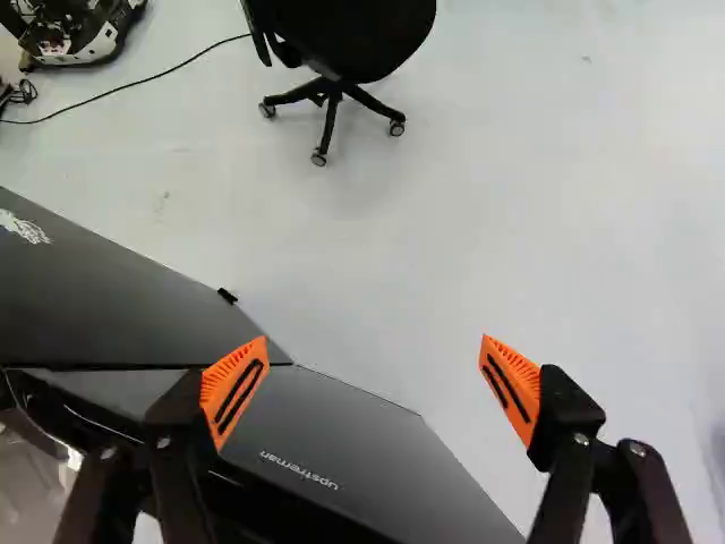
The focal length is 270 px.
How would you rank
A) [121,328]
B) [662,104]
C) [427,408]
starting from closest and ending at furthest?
1. [121,328]
2. [427,408]
3. [662,104]

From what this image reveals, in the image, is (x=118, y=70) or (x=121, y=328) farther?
(x=118, y=70)

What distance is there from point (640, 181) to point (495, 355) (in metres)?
1.589

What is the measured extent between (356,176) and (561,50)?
1340 millimetres

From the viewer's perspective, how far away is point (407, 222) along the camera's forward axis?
1.121 m

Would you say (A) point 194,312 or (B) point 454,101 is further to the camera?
(B) point 454,101

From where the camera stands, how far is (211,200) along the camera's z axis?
3.820 feet

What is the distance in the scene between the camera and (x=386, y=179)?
117.9cm

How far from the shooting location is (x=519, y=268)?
106.3cm

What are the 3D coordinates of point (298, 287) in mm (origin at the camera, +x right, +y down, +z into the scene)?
(-287, 11, 1050)

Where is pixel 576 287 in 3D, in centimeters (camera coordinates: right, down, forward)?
(78.7, 1.0, 103.8)

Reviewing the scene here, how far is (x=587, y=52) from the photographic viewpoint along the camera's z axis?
4.552ft

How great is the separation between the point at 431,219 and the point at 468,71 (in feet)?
2.858

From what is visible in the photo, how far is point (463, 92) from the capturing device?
1.310m

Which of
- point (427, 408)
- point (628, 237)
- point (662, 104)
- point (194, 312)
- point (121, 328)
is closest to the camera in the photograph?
point (121, 328)

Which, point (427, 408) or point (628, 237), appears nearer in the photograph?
point (427, 408)

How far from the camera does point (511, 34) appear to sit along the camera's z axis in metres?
1.427

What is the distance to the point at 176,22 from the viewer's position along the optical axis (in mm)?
1492

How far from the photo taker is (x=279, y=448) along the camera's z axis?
24.3cm

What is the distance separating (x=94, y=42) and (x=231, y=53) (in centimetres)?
70.5

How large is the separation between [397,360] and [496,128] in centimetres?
114.9

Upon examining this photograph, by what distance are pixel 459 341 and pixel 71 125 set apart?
212.6cm

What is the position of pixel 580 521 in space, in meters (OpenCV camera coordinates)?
(0.063, 0.071, 0.079)
